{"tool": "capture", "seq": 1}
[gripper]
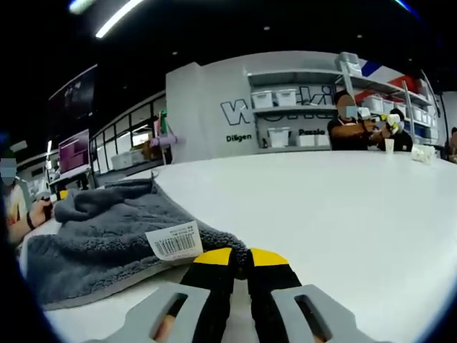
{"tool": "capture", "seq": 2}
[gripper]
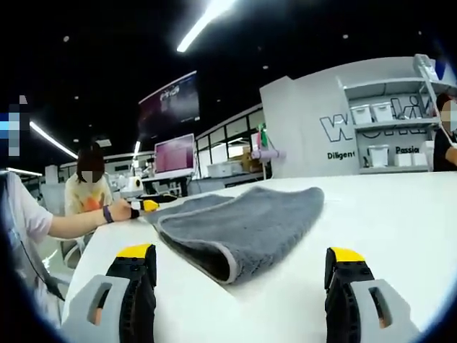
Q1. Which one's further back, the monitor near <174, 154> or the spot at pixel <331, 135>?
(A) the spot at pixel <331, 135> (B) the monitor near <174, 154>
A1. (A)

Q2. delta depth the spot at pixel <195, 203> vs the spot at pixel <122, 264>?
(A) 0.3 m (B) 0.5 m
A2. (B)

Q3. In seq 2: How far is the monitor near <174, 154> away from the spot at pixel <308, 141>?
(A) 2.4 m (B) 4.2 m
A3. (A)

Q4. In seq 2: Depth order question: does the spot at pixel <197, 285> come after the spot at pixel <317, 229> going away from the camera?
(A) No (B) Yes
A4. (A)

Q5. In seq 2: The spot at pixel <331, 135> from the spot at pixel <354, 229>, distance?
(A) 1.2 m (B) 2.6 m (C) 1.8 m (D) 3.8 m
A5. (B)

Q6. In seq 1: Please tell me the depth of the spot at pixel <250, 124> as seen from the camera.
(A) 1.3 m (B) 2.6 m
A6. (B)

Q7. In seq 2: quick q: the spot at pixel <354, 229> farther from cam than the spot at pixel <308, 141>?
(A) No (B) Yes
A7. (A)

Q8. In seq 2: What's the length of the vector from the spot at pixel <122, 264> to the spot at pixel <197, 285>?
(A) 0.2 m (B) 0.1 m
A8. (B)

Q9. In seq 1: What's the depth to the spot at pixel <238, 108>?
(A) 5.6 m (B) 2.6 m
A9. (B)

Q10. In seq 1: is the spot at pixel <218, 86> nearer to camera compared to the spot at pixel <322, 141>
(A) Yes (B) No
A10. (B)

